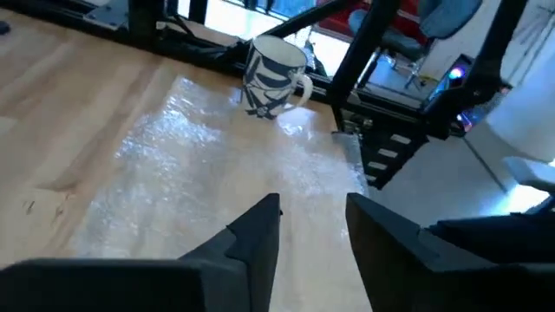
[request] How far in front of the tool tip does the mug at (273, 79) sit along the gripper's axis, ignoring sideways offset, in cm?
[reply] Close to 29.1 centimetres.
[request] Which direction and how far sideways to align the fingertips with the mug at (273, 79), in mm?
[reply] Probably 20 millimetres to the left.
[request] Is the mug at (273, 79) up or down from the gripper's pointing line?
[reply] Shift up.
